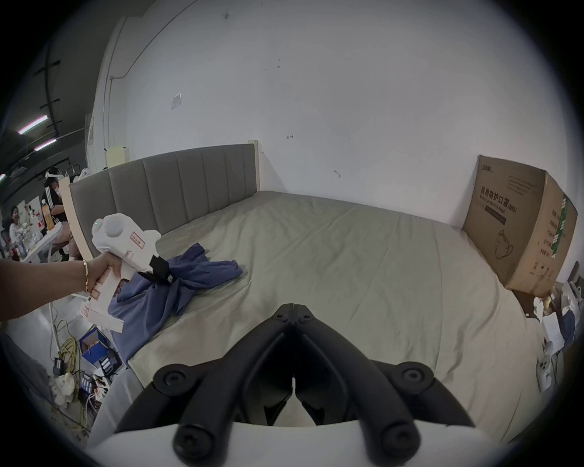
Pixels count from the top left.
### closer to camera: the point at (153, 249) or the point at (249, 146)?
point at (153, 249)

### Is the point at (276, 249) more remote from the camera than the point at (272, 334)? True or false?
True

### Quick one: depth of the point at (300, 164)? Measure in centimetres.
109.7

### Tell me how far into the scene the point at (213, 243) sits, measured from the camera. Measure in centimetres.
58.3

